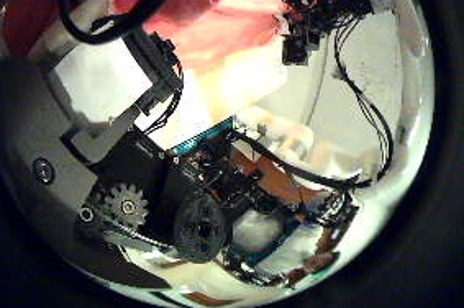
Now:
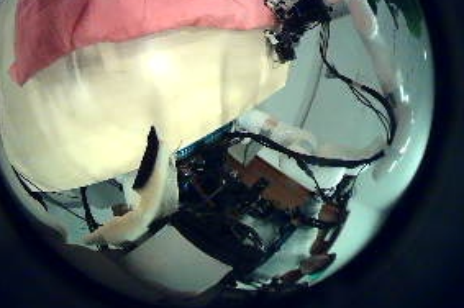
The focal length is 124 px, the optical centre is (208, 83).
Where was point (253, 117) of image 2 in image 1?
[252, 113]
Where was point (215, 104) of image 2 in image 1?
[211, 102]
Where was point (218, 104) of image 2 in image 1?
[214, 102]
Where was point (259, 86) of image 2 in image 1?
[256, 84]
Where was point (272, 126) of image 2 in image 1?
[269, 122]
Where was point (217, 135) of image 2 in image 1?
[218, 130]
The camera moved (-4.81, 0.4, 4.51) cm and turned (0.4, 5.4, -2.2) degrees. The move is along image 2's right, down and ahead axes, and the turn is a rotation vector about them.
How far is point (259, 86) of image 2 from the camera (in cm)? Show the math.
In image 1: (256, 84)
Lens distortion: small
Without the rotation = (256, 84) rotated by (-0.4, -5.4, 2.2) degrees = (243, 86)
Shift in x = 243 - 259 = -16 px
Pixels from centre = 243 - 208 = 35 px
Depth = (focal length * move right - pixels from centre * move ahead) / shift = (124 * (-4.81) - 35 * 4.51) / (-16) = (-596.44 - 157.85) / (-16) = -754.29 / (-16) = 47.1 cm
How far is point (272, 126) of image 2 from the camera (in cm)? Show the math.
In image 1: (269, 122)
Lens distortion: too large to triangulate
Depth: about 39.5 cm
